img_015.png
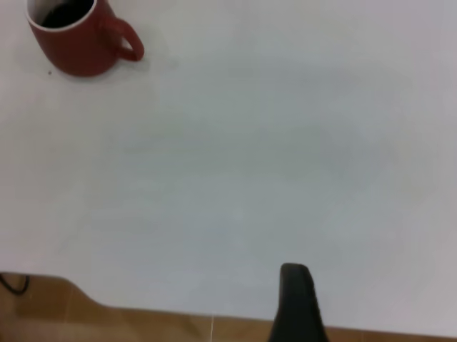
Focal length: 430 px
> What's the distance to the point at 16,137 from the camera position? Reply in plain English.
Looks like 520 mm.
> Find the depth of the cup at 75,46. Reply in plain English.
Estimated at 483 mm.
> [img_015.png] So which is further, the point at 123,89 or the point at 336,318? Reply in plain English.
Looks like the point at 123,89.
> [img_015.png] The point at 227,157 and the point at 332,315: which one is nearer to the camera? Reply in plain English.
The point at 332,315 sits closer.
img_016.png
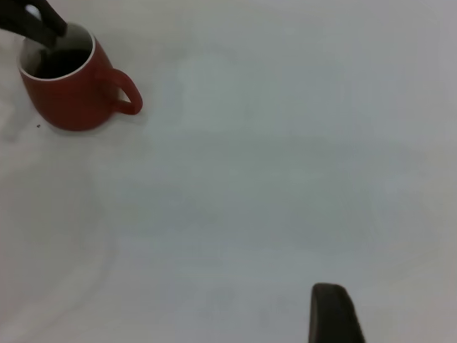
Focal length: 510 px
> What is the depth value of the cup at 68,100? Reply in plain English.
Estimated at 530 mm.
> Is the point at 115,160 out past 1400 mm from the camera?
No
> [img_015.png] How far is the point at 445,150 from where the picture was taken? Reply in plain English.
The camera is 483 mm from the point at 445,150.
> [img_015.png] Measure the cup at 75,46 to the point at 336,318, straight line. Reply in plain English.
397 mm or so.
